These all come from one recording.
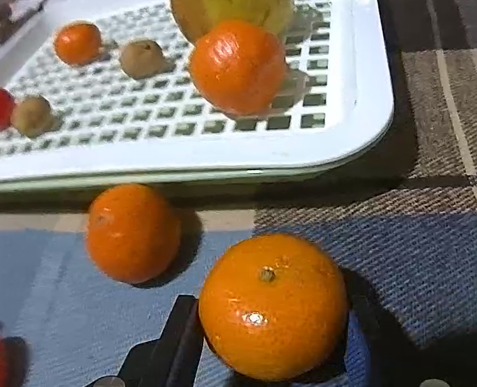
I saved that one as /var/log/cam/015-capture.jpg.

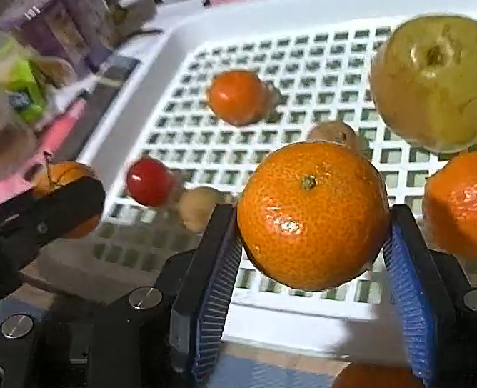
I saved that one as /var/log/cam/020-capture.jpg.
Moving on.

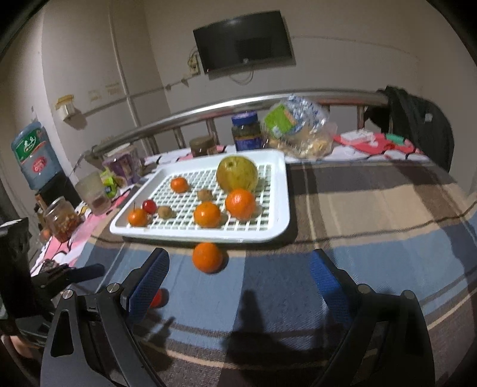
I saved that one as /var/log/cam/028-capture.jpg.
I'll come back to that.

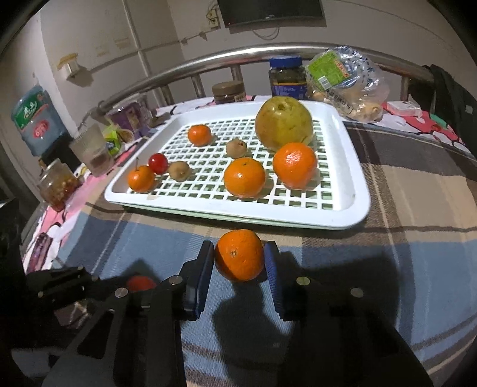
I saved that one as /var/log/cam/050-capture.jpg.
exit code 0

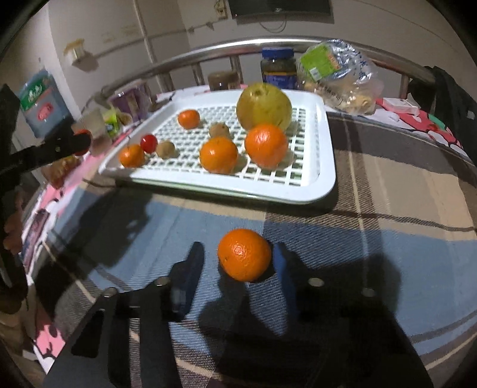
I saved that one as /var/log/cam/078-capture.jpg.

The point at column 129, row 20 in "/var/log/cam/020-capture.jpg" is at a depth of 0.512 metres.
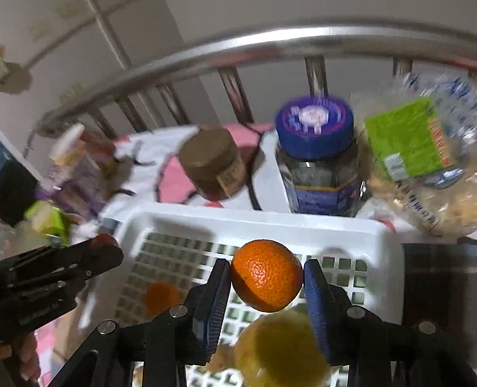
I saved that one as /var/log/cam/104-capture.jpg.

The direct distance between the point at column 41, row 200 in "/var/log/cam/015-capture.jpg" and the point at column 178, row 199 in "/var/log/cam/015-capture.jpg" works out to 0.090 metres.
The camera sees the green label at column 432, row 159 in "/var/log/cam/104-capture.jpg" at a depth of 0.153 metres.
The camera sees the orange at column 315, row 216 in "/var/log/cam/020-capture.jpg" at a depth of 0.103 metres.
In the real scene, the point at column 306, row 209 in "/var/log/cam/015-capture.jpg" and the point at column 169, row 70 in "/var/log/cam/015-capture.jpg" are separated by 0.142 metres, point to point.
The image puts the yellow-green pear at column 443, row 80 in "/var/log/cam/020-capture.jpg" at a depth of 0.160 metres.
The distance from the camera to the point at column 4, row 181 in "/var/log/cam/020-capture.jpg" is 0.413 metres.
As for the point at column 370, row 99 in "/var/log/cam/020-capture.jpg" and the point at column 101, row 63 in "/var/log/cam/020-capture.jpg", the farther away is the point at column 101, row 63 in "/var/log/cam/020-capture.jpg".
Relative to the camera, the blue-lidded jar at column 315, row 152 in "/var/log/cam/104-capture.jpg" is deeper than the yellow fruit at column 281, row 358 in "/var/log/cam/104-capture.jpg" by 0.055 metres.
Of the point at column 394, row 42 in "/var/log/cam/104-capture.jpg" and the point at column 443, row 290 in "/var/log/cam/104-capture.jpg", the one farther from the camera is the point at column 394, row 42 in "/var/log/cam/104-capture.jpg".
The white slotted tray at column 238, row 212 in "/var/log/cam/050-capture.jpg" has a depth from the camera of 0.140 metres.
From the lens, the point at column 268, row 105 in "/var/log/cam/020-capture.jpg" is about 0.288 metres away.
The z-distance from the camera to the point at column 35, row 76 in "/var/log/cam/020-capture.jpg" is 0.444 metres.
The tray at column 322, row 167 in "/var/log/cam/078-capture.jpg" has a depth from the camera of 0.147 metres.
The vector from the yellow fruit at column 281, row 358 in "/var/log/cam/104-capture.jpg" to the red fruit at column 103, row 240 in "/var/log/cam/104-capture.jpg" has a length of 0.176 metres.
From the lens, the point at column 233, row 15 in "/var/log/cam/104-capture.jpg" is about 1.163 metres away.
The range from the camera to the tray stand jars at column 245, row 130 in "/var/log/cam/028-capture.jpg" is 0.397 metres.
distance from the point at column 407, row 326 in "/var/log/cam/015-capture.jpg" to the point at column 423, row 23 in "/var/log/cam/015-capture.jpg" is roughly 0.205 metres
